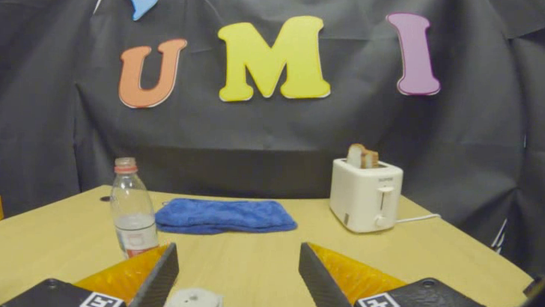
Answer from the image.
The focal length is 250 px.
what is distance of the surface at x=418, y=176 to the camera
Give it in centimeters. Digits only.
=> 70.6
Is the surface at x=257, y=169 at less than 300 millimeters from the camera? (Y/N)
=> N
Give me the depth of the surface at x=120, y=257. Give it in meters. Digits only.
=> 0.364
